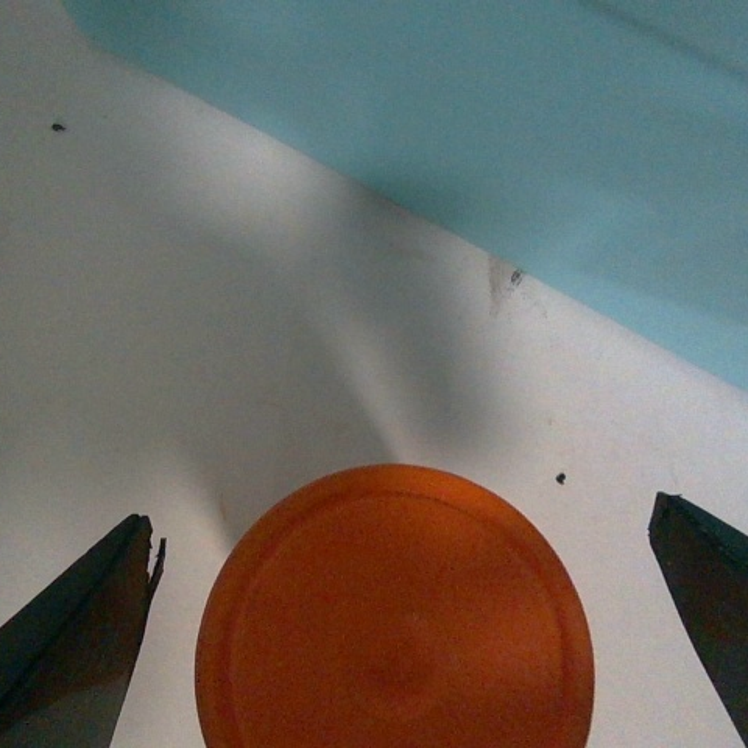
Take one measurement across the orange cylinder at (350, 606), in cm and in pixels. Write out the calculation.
Physical size ≈ 4.5 cm
Endpoints: (206, 606), (582, 606)
Size in pixels = 582 - 206 = 376 px
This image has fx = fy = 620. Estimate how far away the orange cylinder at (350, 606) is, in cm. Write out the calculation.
Depth = focal length · physical size / size in pixels = 620 · 4.5 / 376 = 7.4 cm
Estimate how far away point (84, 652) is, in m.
0.077
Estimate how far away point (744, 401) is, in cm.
16.4
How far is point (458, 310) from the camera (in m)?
0.167
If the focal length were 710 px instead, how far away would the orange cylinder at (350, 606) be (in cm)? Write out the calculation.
Depth = focal length · physical size / size in pixels = 710 · 4.5 / 376 = 8.5 cm
